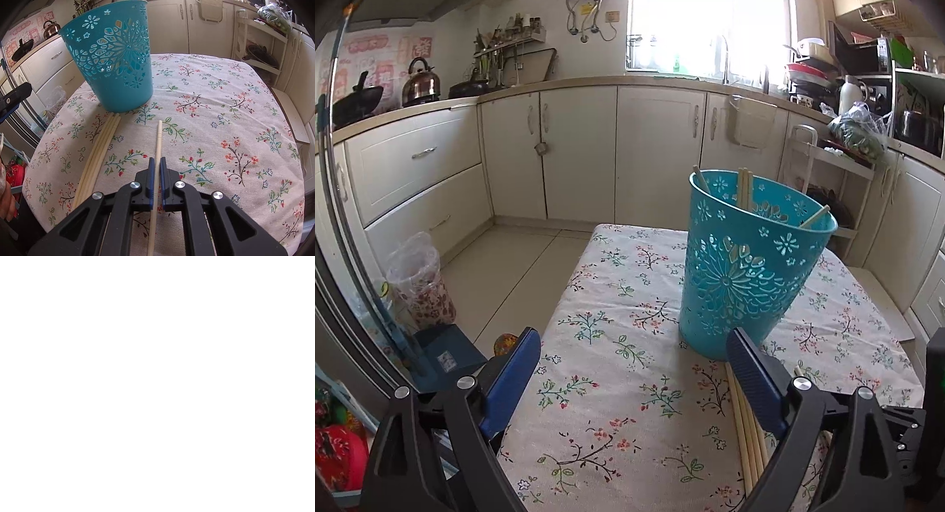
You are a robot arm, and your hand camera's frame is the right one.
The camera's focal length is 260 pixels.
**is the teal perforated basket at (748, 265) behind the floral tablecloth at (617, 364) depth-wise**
no

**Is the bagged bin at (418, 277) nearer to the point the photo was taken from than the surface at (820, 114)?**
yes

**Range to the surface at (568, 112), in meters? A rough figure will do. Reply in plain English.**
The surface at (568, 112) is at a depth of 0.99 m.

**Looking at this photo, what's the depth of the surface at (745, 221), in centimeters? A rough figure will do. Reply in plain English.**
The surface at (745, 221) has a depth from the camera of 15 cm.

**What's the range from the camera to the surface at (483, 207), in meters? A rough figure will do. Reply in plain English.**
From the viewpoint of this photo, the surface at (483, 207) is 1.26 m away.

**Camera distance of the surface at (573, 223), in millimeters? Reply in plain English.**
The surface at (573, 223) is at a depth of 1309 mm.

